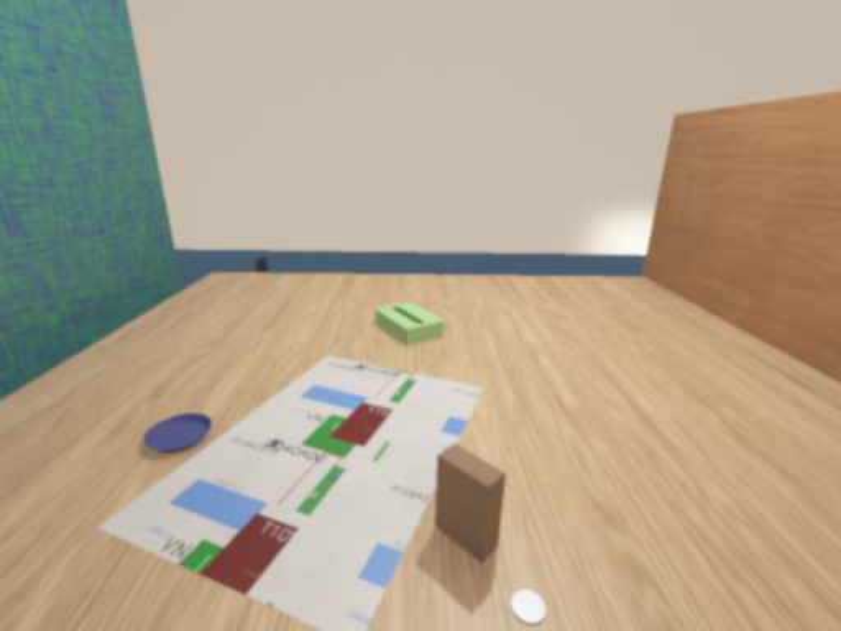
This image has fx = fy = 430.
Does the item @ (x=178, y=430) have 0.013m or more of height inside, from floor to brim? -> No.
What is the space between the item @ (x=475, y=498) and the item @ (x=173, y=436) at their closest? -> About 0.226m.
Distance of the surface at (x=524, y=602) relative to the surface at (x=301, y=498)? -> About 0.175m.
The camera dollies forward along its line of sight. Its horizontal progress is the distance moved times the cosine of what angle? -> About 21°.
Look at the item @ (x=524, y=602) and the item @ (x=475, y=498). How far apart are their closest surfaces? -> About 0.027m.
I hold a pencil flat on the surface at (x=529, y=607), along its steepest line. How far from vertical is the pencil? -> About 90°.
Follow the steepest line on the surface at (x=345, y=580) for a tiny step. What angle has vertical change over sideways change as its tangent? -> About 0°.
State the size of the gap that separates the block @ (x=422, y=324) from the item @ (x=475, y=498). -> About 0.296m.
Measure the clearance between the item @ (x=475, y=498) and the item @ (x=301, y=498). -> About 0.012m.
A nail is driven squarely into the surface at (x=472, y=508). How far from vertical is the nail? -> About 90°.
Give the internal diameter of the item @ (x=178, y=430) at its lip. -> About 0.054m.
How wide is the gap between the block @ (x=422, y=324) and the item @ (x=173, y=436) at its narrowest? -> About 0.265m.
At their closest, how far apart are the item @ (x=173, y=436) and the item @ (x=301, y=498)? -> About 0.008m.
